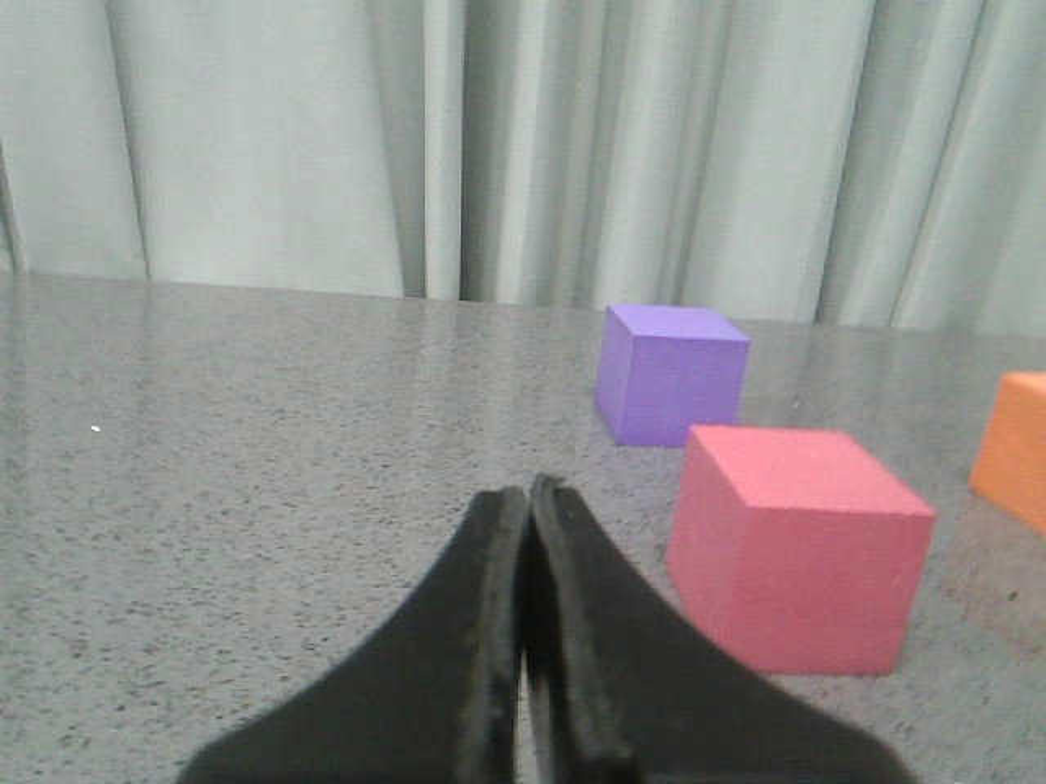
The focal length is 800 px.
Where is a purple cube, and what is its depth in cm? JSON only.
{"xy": [670, 360], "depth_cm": 39.9}
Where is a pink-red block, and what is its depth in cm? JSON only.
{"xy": [796, 546], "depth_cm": 24.2}
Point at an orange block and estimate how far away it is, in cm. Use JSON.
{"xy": [1007, 474], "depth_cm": 38.0}
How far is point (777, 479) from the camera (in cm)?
25.5
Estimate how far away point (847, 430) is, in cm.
46.1
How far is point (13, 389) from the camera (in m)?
0.410
